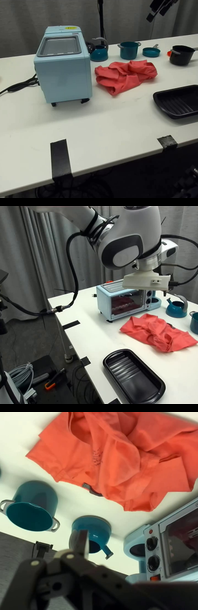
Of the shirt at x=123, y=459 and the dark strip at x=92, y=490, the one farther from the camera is the dark strip.
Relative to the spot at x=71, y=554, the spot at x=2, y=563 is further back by 786 millimeters.
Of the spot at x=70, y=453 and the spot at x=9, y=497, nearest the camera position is the spot at x=70, y=453.
